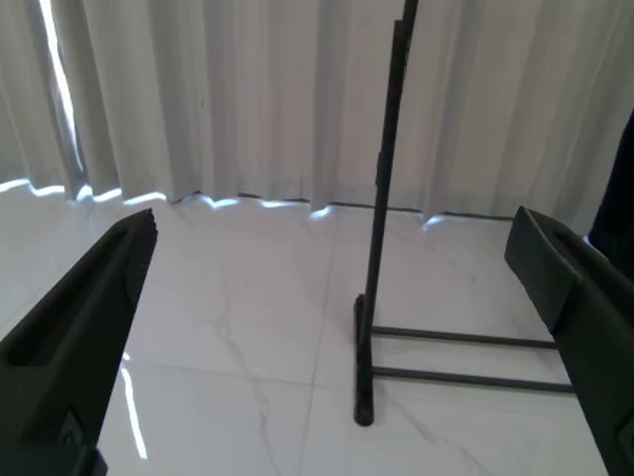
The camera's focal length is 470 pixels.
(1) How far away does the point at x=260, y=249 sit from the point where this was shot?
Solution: Roughly 151.3 centimeters from the viewpoint.
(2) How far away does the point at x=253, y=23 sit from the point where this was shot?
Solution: Roughly 144.2 centimeters from the viewpoint.
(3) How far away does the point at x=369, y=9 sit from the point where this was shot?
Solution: Roughly 141.0 centimeters from the viewpoint.
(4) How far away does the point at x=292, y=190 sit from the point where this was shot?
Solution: Roughly 176.5 centimeters from the viewpoint.
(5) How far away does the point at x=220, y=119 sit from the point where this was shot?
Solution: Roughly 161.3 centimeters from the viewpoint.
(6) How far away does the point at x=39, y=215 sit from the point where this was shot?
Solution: Roughly 160.2 centimeters from the viewpoint.
